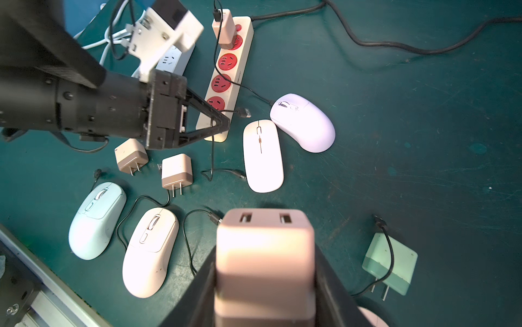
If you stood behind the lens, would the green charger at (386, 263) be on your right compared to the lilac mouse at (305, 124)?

yes

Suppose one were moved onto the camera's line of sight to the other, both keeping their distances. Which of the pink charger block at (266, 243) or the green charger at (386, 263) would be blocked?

the green charger

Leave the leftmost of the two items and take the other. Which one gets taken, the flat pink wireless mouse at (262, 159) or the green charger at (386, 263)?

the green charger

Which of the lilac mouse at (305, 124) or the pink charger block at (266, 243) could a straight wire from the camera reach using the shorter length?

the pink charger block

